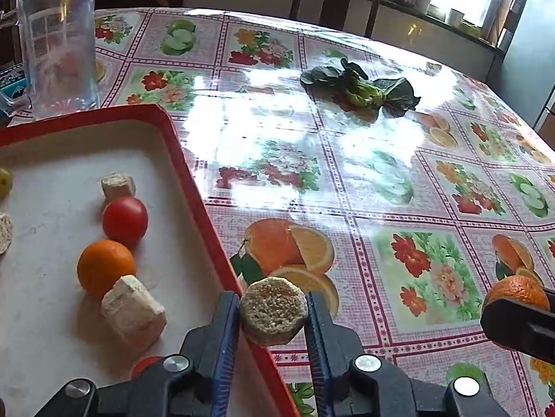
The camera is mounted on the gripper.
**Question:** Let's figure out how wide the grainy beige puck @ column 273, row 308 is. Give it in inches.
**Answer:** Close to 0.9 in.

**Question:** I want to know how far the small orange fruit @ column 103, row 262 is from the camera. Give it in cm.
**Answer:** Estimated at 16.2 cm.

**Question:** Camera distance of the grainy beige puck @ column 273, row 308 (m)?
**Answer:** Looks like 0.105 m.

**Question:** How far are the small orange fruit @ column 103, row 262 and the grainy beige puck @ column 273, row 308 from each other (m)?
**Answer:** Estimated: 0.108 m.

